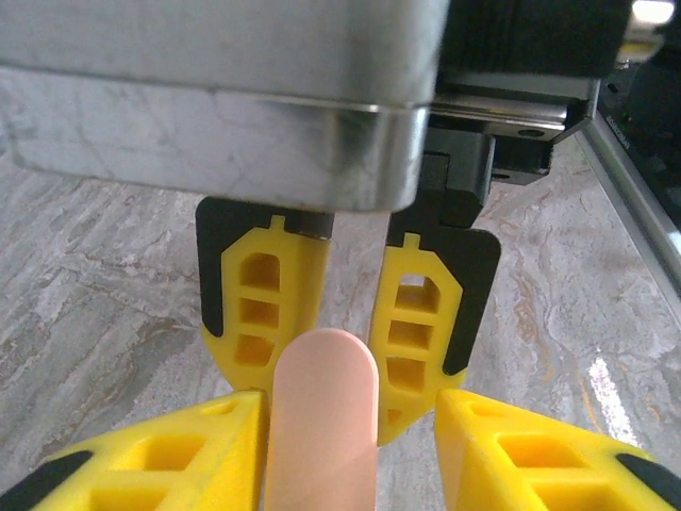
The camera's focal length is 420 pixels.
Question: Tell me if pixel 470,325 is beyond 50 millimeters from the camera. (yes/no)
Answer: yes

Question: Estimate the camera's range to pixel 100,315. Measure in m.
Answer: roughly 0.343 meters

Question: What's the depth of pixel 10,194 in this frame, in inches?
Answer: roughly 19.4 inches

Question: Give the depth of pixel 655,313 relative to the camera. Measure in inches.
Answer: roughly 10.0 inches

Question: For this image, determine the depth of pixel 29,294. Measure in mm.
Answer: roughly 376 millimeters

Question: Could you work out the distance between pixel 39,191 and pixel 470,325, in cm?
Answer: roughly 55.1 centimeters

